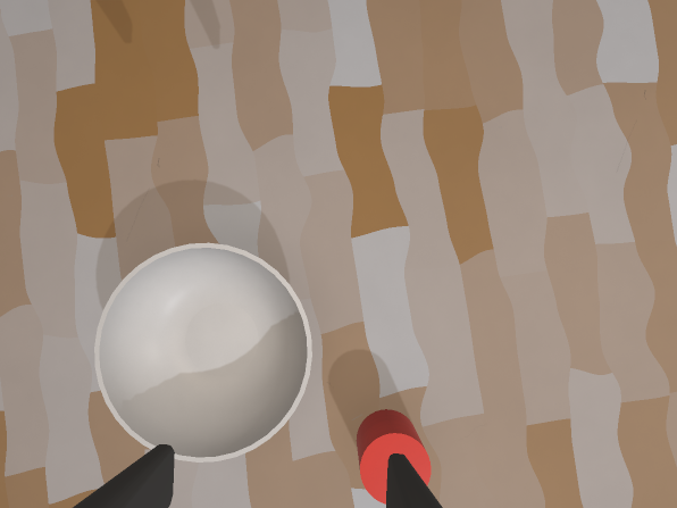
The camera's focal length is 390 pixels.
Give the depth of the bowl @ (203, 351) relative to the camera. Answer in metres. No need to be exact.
Approx. 0.28 m
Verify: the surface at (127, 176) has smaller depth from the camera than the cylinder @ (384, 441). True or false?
False
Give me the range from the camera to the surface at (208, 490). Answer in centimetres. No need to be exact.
Approx. 28 cm
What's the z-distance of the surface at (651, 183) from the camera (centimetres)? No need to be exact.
Approx. 29 cm
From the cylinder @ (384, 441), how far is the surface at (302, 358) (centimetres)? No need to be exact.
Approx. 7 cm
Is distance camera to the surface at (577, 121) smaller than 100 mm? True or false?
False
